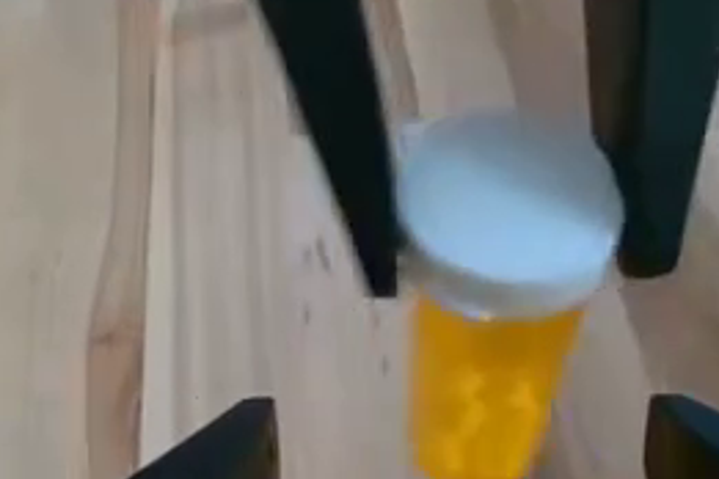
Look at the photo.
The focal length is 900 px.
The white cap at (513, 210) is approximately 2.6 cm in width.
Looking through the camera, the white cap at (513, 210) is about 10.3 cm away.
